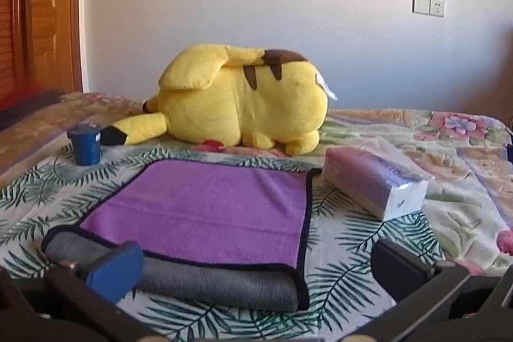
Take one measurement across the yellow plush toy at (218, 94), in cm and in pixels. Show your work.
Real size ~ 21.7 cm
Endpoints: (216, 140), (222, 44)
Size in the image = sqrt((222 - 216)**2 + (140 - 44)**2) = 96 px
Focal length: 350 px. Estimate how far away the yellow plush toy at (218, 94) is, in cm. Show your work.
Distance from the camera = focal length * real size / size in the image = 350 * 21.7 / 96 = 79.1 cm
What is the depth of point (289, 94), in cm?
71.8
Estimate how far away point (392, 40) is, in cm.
156.0
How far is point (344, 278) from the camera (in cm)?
35.3
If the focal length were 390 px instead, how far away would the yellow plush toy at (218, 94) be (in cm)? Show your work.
Distance from the camera = focal length * real size / size in the image = 390 * 21.7 / 96 = 88.2 cm
